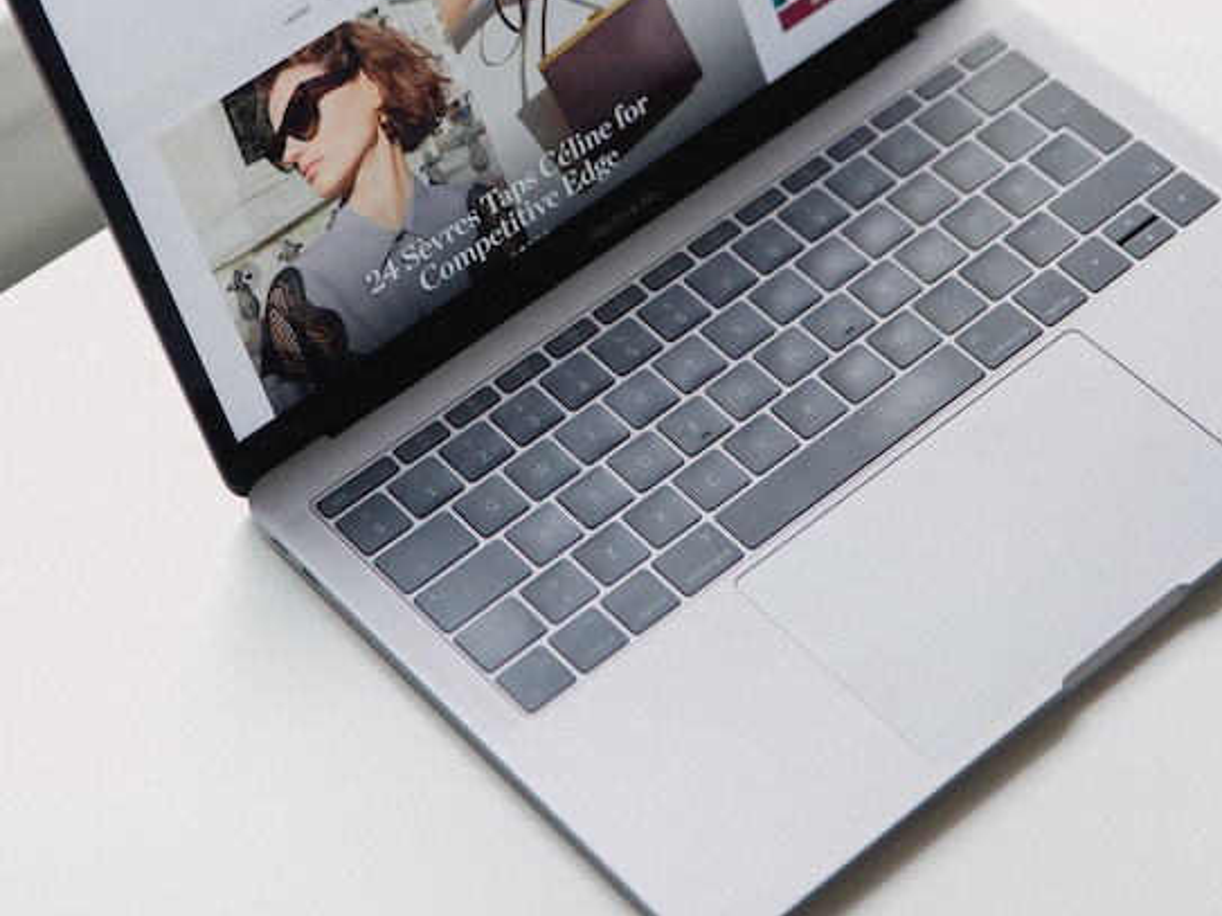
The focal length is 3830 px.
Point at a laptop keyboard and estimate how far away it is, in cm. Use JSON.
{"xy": [761, 367], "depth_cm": 113.8}
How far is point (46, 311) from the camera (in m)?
1.19
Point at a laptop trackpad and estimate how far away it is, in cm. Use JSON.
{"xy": [1009, 550], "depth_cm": 109.0}
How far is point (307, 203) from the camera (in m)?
1.11
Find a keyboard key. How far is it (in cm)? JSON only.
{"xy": [849, 446], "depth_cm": 111.6}
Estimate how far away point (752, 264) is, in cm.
116.7
